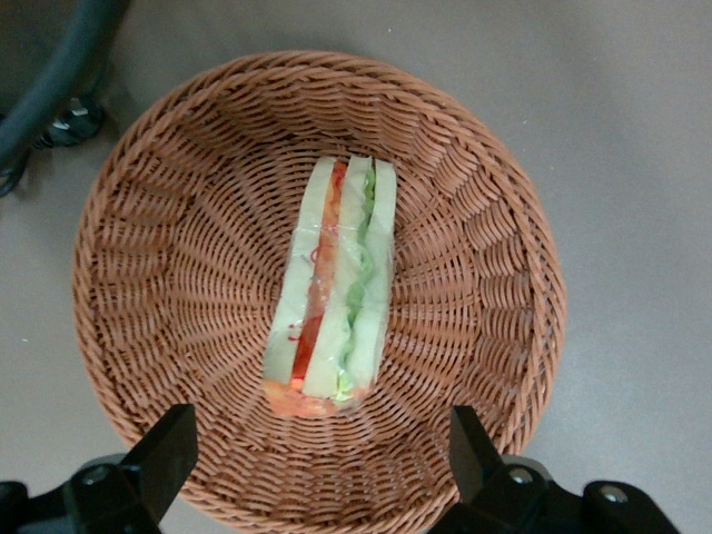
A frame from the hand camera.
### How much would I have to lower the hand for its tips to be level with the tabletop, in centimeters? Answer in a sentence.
I'd estimate 14.0cm.

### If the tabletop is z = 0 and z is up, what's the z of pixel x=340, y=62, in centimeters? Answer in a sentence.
It's 5.3cm up.

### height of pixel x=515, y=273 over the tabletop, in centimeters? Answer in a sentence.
It's 4.3cm up.

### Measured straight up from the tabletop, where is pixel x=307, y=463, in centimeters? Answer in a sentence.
Its height is 1.9cm.

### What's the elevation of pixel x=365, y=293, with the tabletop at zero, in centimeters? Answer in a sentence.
It's 9.4cm up.

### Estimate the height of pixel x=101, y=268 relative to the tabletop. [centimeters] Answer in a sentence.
It's 4.7cm up.

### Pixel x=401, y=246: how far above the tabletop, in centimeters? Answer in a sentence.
Its height is 1.9cm.

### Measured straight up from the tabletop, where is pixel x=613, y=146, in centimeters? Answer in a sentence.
Its height is 0.0cm.

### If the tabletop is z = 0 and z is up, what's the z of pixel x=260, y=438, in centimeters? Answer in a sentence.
Its height is 1.5cm.

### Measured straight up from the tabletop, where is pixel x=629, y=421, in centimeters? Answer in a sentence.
Its height is 0.0cm.

